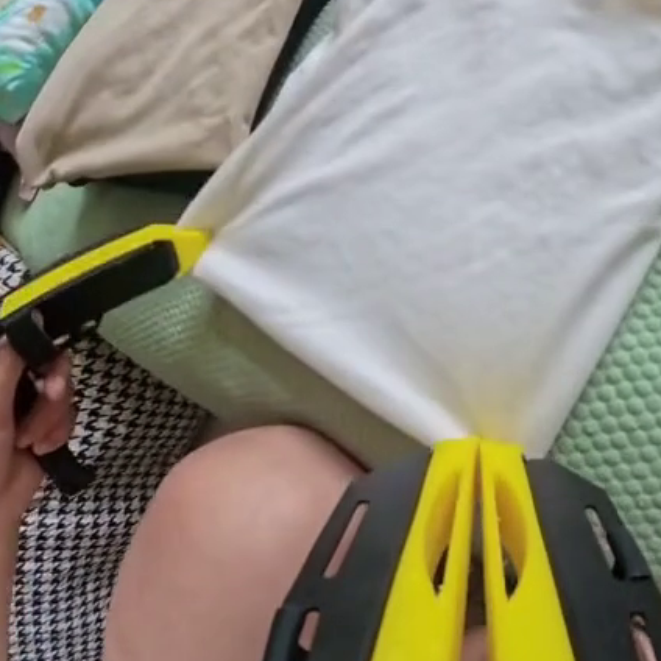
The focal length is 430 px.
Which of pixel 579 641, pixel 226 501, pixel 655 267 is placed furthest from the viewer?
pixel 226 501

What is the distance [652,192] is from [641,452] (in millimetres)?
113

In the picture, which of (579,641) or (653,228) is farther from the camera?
(653,228)

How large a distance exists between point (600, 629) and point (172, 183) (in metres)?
0.400

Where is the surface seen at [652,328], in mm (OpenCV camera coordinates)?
(125, -8, 143)

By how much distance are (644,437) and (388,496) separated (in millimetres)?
117

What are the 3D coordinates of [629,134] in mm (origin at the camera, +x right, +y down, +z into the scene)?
(120, -97, 159)

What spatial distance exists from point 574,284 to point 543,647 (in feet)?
0.468

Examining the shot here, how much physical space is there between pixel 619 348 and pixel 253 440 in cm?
17.4

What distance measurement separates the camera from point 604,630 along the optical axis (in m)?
0.048

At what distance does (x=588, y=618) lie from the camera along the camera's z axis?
51mm

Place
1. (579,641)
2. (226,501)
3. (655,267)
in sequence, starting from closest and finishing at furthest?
(579,641) < (655,267) < (226,501)

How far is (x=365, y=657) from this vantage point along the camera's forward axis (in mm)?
57

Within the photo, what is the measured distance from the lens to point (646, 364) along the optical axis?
14.1cm

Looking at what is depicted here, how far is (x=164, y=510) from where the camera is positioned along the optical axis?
0.208 metres

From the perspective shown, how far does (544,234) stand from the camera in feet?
0.539

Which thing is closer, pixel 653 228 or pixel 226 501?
pixel 653 228

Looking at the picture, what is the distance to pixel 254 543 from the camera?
0.577 feet

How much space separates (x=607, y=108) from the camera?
167mm

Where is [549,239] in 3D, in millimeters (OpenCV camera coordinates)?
(84, -41, 163)

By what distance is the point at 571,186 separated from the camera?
0.545ft

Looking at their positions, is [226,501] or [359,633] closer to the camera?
[359,633]
